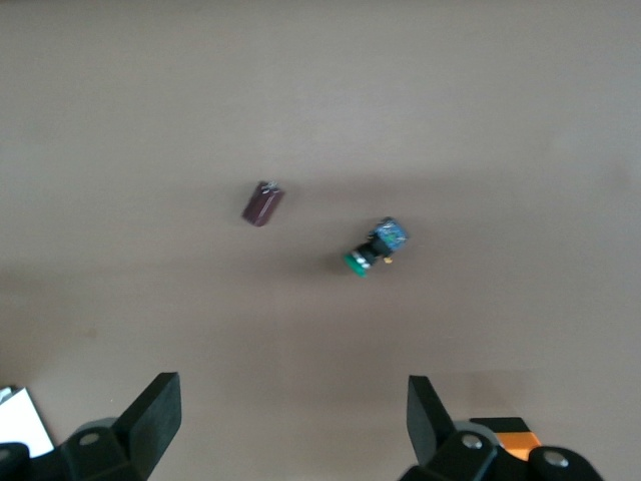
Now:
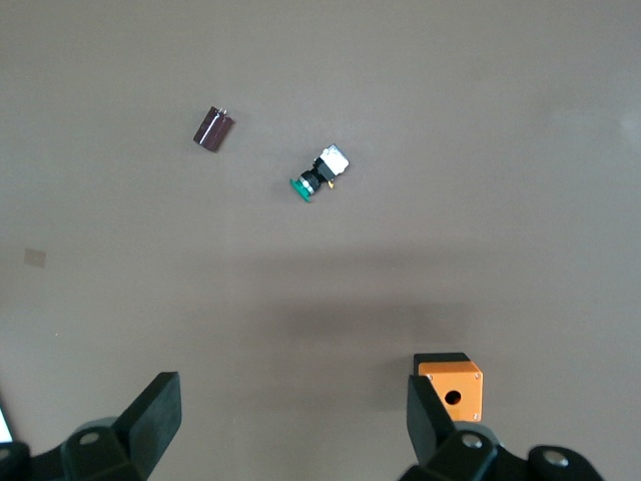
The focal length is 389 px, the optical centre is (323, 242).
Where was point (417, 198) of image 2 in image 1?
[477, 269]
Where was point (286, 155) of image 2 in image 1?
[339, 227]
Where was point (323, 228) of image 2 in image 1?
[377, 300]
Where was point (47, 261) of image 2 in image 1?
[99, 333]
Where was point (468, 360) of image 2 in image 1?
[527, 428]
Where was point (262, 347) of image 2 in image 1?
[316, 413]
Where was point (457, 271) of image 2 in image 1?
[517, 339]
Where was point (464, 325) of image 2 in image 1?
[522, 391]
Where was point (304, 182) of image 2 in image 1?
[359, 257]
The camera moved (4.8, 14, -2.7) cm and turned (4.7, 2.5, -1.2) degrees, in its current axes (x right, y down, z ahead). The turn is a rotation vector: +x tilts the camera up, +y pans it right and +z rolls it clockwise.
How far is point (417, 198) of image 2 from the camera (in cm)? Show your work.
Same point in image 1: (477, 269)
Lens distortion: small
With the camera's turn undone = (477, 269) rotated by (-4.7, -2.5, 1.2) degrees = (458, 304)
Shift in y = 304 - 198 = 106 px
Pixels from centre = 304 - 242 = 62 px
Depth = (focal length × move down - pixels from centre × move ahead) / shift = (389 × 14 - 62 × (-2.7)) / 106 = (5446 - (-167.4)) / 106 = 5613.4 / 106 = 53.0 cm
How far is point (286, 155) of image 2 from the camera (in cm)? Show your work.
Same point in image 1: (339, 227)
Lens distortion: small
With the camera's turn undone = (339, 227) rotated by (-4.7, -2.5, 1.2) degrees = (322, 259)
Shift in y = 259 - 155 = 104 px
Pixels from centre = 259 - 242 = 17 px
Depth = (focal length × move down - pixels from centre × move ahead) / shift = (389 × 14 - 17 × (-2.7)) / 104 = (5446 - (-45.9)) / 104 = 5491.9 / 104 = 52.8 cm
